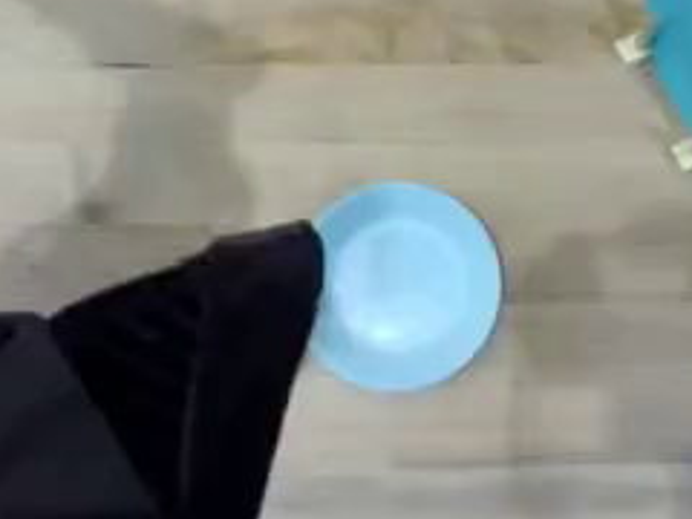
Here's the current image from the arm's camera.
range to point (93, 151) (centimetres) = 62.8
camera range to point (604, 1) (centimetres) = 58.2
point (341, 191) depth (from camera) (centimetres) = 60.3
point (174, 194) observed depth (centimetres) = 61.9
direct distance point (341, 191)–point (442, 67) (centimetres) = 9.1
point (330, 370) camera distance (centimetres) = 60.0
